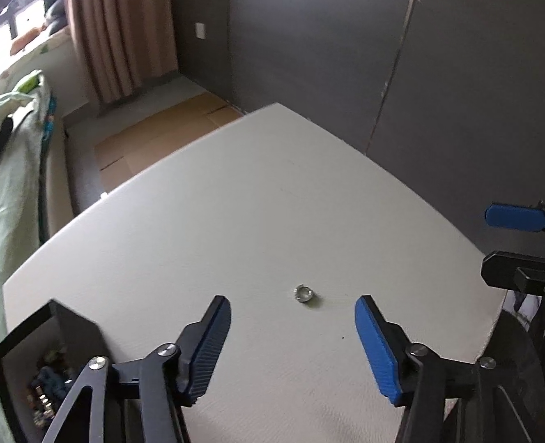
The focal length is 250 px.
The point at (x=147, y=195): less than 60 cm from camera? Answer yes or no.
yes
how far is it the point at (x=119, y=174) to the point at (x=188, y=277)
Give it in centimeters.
The point at (x=188, y=277) lies at a distance from the point at (x=119, y=174) of about 92.1 cm.
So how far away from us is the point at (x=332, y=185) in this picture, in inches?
In this image, the depth of the point at (x=332, y=185) is roughly 9.3 in.
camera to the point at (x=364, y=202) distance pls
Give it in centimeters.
In camera coordinates, the point at (x=364, y=202) has a depth of 22.5 cm.
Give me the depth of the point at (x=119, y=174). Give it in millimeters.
Along the camera's viewing axis, the point at (x=119, y=174) is 879 mm out.
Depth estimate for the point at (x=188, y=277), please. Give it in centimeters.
The point at (x=188, y=277) has a depth from the camera of 18.4 cm.
